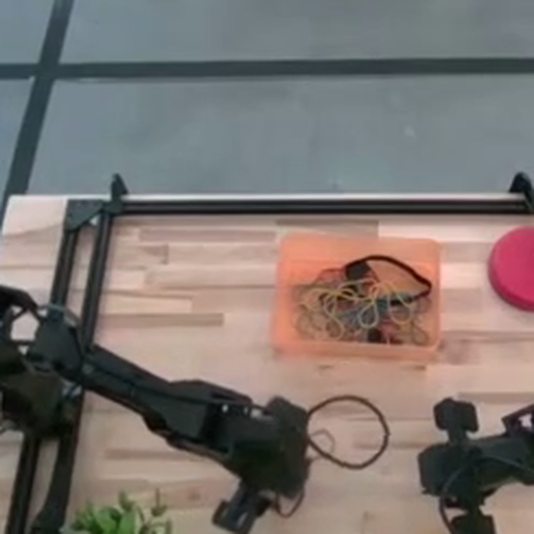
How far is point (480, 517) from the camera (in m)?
0.865
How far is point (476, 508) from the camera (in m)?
0.874
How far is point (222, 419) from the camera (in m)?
0.832
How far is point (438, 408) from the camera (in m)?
0.919
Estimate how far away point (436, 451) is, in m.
0.847
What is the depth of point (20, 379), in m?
0.675
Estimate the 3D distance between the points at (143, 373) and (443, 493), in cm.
37.2
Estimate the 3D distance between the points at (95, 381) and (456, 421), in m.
0.454
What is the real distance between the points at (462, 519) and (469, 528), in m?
0.013
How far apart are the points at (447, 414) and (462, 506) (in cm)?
11.6
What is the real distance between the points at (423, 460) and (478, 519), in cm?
10.2
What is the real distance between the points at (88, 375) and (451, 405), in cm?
45.8
